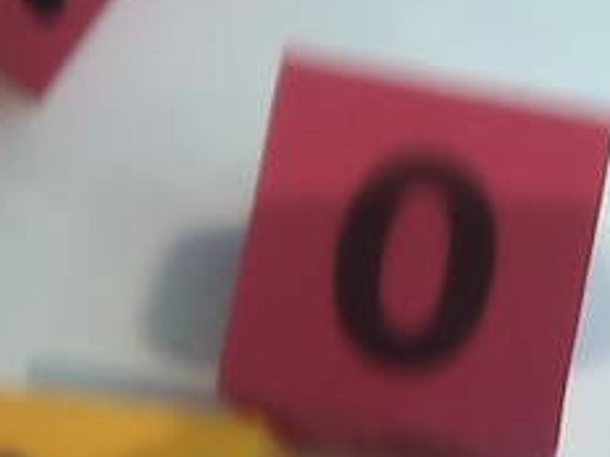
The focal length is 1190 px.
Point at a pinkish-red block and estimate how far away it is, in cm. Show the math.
Location: (422, 219)
Edges: (247, 241), (581, 302)
Span in the image = √((581 - 247)² + (302 - 241)²) = 340 px
True span ≈ 4.9 cm
Distance = focal length × true span / span in the image = 1190 × 4.9 / 340 = 17.1 cm
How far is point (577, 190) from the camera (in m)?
0.17
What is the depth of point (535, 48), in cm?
23.1
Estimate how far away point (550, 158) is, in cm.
17.5
